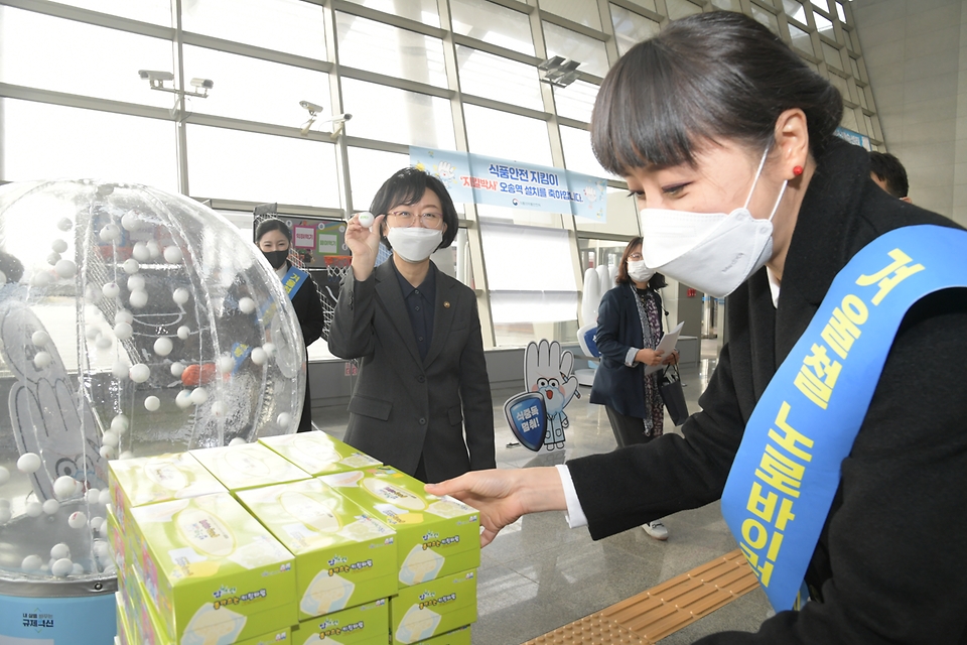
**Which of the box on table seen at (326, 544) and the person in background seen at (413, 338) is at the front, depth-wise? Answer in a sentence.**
The box on table seen at (326, 544) and the person in background seen at (413, 338) differ in depth, and the closer of them is the box on table.

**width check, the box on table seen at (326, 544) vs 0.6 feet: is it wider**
no

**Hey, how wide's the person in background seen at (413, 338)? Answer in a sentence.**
The person in background seen at (413, 338) is roughly 1.4 feet across.

